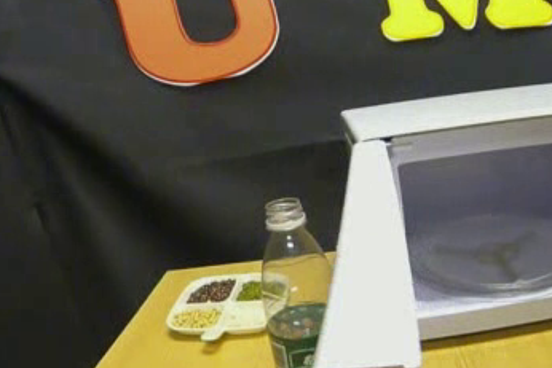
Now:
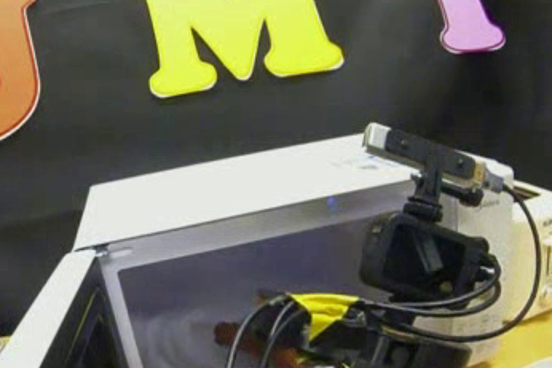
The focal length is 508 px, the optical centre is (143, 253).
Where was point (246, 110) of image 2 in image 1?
[468, 59]
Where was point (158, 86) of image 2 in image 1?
[390, 31]
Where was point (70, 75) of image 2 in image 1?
[304, 18]
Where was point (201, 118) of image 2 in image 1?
[429, 64]
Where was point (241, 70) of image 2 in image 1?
[465, 20]
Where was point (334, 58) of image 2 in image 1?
[547, 14]
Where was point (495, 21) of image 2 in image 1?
out of view
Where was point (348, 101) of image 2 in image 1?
out of view
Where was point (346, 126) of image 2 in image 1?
out of view
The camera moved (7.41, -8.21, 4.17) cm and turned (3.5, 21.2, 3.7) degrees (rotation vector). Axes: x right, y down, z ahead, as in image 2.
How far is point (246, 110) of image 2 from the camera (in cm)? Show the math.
In image 1: (468, 59)
Lens distortion: too large to triangulate
Depth by eye ≈ 81.0 cm
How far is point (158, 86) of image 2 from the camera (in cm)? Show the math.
In image 1: (390, 31)
Lens distortion: too large to triangulate
Depth by eye ≈ 78.5 cm
